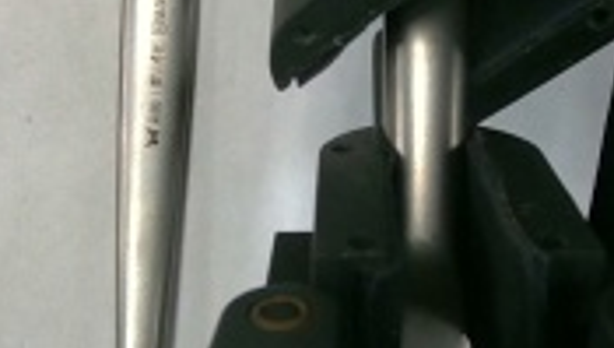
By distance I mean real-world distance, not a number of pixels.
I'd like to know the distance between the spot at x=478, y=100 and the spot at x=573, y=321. 35 mm
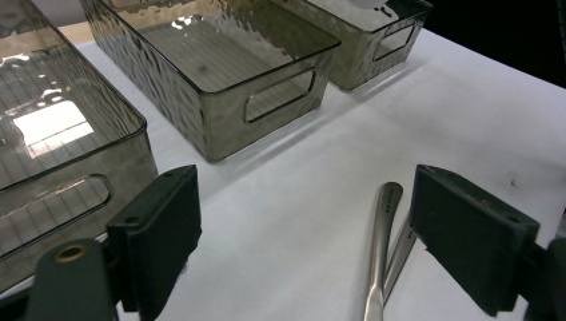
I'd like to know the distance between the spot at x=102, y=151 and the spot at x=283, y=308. 143 mm
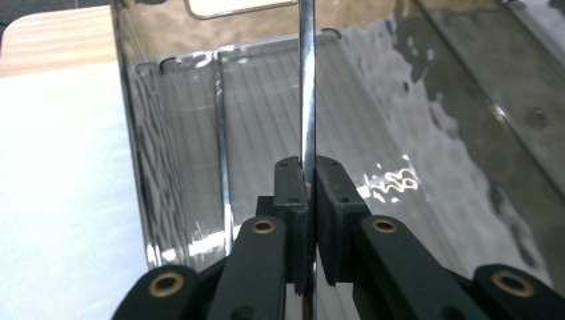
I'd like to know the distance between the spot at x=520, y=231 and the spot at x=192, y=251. 162 mm
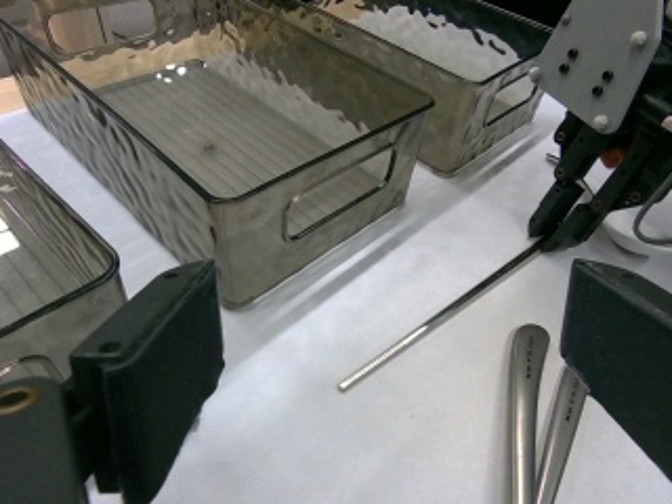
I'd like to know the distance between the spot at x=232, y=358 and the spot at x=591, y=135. 227 mm
